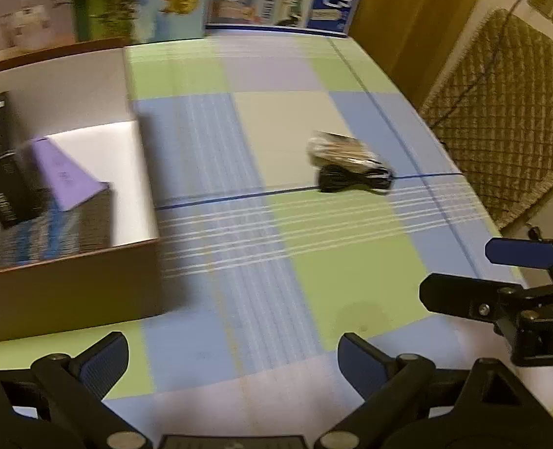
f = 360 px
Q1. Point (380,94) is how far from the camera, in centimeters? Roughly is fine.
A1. 56 cm

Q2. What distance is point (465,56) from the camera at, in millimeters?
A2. 813 mm

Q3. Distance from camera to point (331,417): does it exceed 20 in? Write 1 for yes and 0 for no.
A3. 0

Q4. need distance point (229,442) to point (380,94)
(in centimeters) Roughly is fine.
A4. 59 cm

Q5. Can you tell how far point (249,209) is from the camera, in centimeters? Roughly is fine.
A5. 37 cm

